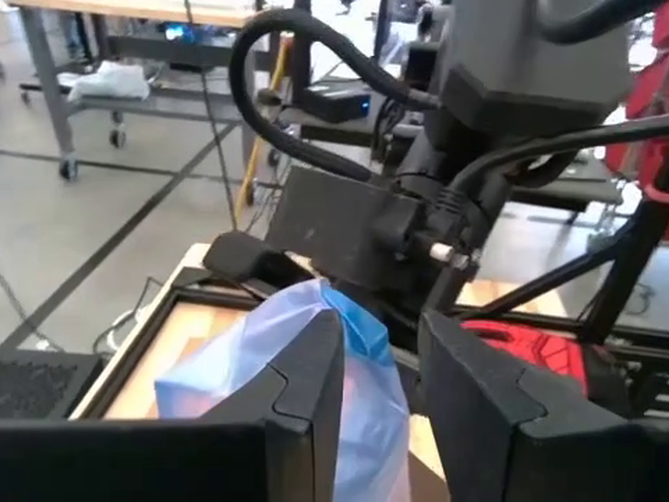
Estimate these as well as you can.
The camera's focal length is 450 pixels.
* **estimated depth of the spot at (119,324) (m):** 1.8
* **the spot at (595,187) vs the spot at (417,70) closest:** spot at (417,70)
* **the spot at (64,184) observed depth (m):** 2.8
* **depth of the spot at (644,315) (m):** 2.1
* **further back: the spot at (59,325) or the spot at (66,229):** spot at (66,229)
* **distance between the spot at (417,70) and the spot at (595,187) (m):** 0.9
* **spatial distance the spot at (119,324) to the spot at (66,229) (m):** 0.9
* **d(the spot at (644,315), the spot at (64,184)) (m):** 3.3
